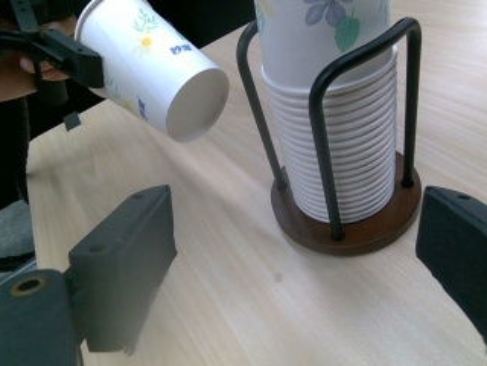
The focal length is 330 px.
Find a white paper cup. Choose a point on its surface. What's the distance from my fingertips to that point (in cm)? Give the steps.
Where the fingertips would meet: at (291, 208), depth ≈ 11.2 cm
White paper cup: at (166, 83), depth ≈ 18.2 cm
Ahead = object depth − fingertip depth = 18.2 − 11.2 = 7.0 cm
Right of the fingertips ≈ -6.3 cm
Down from the fingertips ≈ -6.4 cm
Distance = √(ahead² + right² + down²) = √(7.0² + (-6.3)² + (-6.4)²) = 11.4 cm
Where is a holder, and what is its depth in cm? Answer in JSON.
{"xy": [356, 238], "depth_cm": 20.8}
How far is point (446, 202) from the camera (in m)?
0.086
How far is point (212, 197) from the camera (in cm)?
28.6
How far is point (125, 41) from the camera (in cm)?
18.7
